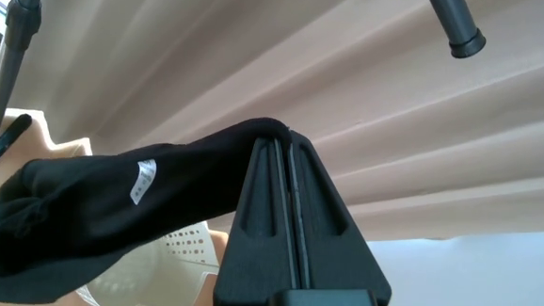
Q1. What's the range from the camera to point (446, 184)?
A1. 684 mm.

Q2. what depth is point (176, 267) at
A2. 1102 mm.

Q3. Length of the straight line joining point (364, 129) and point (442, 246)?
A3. 509 mm.

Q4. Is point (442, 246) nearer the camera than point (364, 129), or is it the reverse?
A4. Point (364, 129).

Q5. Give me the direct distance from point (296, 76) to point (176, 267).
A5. 859 mm.

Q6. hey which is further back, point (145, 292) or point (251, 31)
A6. Point (145, 292).

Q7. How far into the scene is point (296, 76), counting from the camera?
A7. 602 mm.

